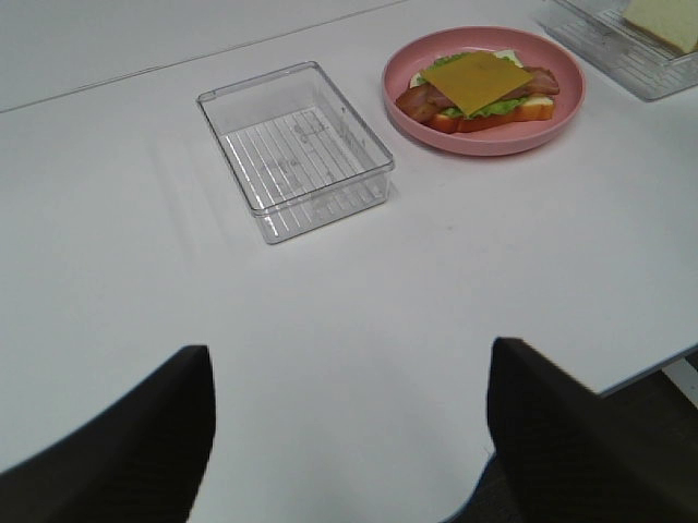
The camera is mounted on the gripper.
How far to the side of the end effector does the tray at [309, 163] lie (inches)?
In the left-right direction, the tray at [309, 163] is displaced from the claw by 1.3 in to the left.

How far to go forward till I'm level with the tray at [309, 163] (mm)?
The forward offset of the tray at [309, 163] from the gripper's fingertips along the gripper's axis is 433 mm.

